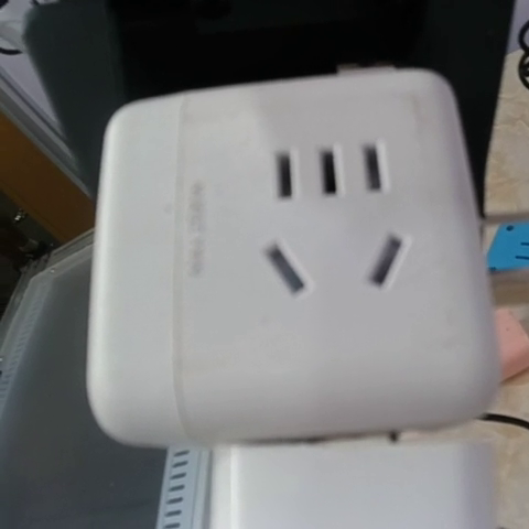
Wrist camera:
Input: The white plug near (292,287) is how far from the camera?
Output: Depth: 7.4 centimetres.
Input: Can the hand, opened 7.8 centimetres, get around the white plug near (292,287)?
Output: Yes
